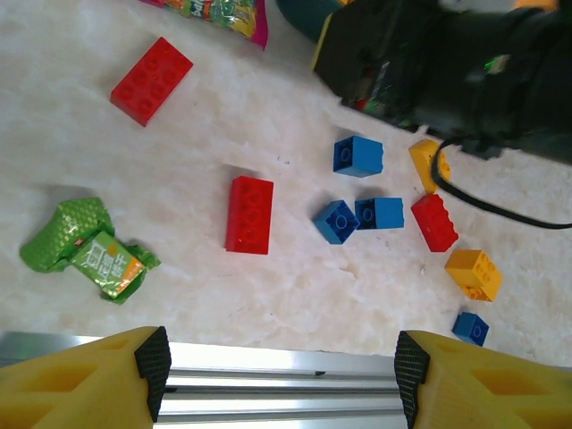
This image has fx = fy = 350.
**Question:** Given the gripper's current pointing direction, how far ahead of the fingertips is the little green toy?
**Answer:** Estimated 134 millimeters.

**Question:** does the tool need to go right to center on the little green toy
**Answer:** No

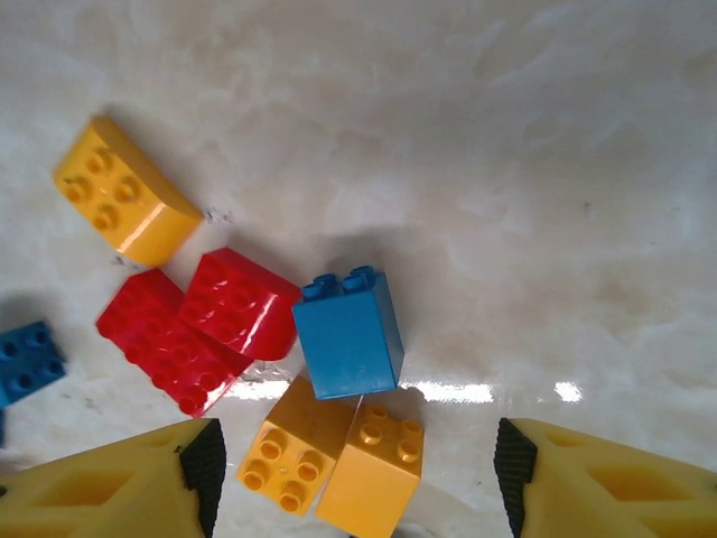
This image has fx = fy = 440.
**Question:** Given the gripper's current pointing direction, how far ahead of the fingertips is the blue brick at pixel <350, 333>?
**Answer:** Estimated 65 millimeters.

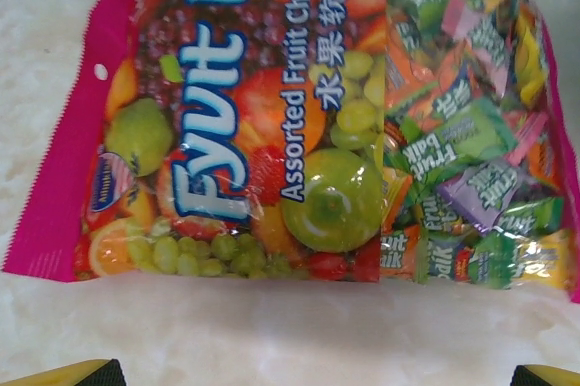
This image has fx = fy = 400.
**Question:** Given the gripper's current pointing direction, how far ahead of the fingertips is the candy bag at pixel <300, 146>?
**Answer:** Estimated 92 millimeters.

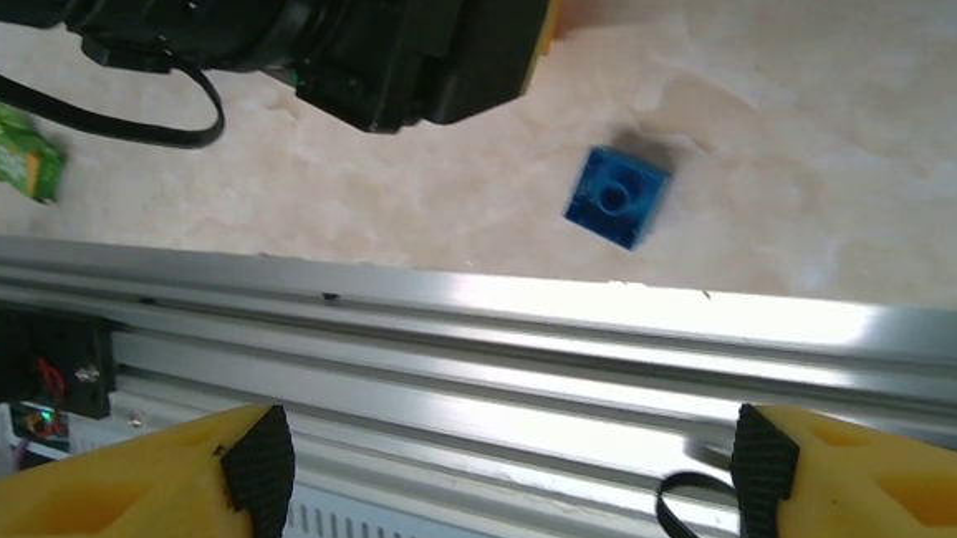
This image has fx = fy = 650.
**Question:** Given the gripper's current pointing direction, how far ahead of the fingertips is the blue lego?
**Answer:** Estimated 163 millimeters.

